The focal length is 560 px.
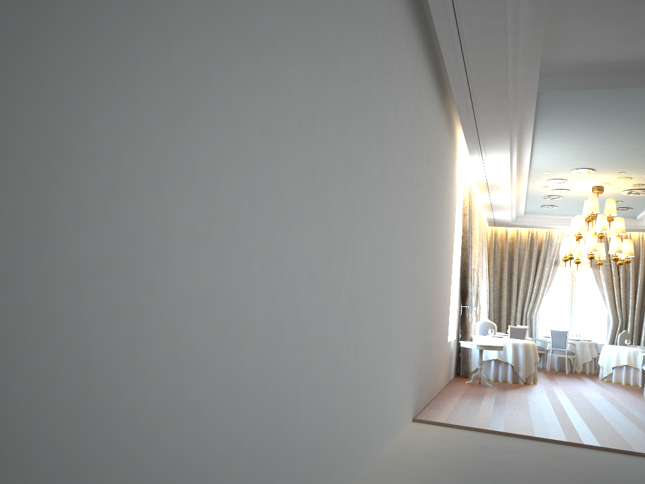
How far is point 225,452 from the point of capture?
89.0 inches

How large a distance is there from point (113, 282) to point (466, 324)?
35.5ft

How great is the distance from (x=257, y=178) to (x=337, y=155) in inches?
44.9

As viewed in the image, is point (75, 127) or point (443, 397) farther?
point (443, 397)

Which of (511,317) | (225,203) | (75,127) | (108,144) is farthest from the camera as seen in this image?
(511,317)

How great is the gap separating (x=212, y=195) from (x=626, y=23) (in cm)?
586

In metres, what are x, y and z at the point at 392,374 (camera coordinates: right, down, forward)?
(0.67, 1.27, 5.38)

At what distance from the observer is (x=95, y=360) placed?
1.53 meters

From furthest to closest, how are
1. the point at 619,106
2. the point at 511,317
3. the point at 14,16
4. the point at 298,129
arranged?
the point at 511,317, the point at 619,106, the point at 298,129, the point at 14,16

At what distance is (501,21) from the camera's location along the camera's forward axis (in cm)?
529

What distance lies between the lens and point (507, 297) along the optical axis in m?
17.3

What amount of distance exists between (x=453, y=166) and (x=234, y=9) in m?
7.74

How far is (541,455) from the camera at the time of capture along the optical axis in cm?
553

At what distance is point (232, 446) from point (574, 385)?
11.2 metres

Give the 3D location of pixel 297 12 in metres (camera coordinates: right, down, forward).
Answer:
(-0.12, -1.13, 2.76)

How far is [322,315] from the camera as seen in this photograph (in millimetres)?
3328

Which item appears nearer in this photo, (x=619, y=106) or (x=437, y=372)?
(x=619, y=106)

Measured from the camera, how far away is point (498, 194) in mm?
12759

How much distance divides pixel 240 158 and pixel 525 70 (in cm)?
554

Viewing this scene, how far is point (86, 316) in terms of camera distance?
4.89 ft

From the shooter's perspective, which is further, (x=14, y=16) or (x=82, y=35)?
(x=82, y=35)

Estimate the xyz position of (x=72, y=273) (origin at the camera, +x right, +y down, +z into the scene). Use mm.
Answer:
(-643, 82, 1433)

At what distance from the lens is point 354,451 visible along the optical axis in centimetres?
420
